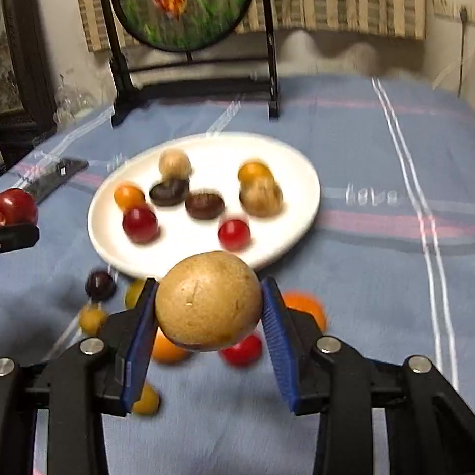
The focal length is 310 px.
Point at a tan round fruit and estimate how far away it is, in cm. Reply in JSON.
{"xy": [208, 298], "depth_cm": 9.6}
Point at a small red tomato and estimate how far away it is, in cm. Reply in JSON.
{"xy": [13, 206], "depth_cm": 19.1}
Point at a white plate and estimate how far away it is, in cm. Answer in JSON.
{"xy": [217, 158], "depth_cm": 42.5}
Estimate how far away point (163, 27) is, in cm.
56.6
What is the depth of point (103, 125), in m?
0.65
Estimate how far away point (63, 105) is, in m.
1.49
